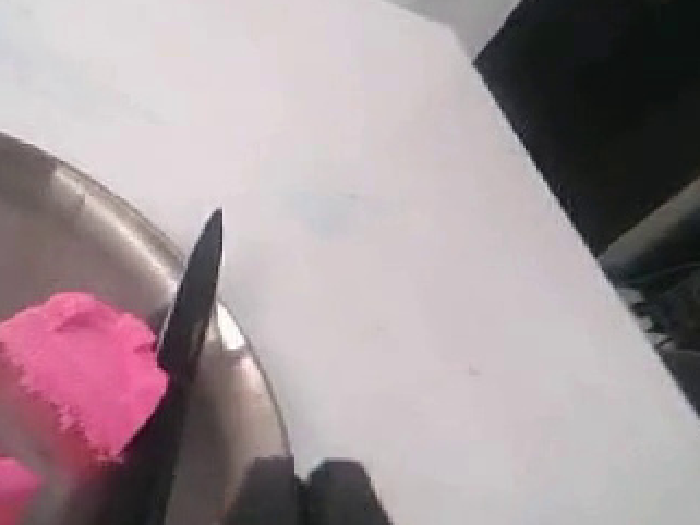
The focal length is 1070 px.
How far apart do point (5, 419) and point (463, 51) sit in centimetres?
72.2

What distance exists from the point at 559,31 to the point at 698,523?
5.947 feet

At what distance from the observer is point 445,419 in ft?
1.847

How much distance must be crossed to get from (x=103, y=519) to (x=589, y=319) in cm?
46.6

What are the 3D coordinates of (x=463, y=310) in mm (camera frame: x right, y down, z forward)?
(69, 29, 657)

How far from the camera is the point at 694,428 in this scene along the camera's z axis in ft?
2.512

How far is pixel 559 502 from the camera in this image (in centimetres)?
58.2

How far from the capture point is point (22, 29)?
0.561 metres

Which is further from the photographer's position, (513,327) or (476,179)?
(476,179)

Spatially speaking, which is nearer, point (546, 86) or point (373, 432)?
point (373, 432)

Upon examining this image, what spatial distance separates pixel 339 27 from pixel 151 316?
45.8 centimetres

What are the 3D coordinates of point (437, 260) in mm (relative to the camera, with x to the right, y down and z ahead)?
(55, -1, 681)

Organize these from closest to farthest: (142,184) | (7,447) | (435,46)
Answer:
(7,447), (142,184), (435,46)

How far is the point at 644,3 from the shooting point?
2.345 metres

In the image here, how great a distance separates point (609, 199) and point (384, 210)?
1873 mm

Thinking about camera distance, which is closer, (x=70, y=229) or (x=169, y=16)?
(x=70, y=229)

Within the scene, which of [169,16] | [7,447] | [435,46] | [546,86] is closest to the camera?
[7,447]

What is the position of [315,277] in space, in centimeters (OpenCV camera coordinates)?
(-1.9, 0.8, 57.3)

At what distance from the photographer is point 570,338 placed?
2.382ft

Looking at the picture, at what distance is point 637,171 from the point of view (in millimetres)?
2428

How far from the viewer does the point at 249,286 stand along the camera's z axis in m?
0.529

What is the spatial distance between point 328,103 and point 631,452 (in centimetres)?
30.3

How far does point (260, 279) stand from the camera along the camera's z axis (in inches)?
21.21
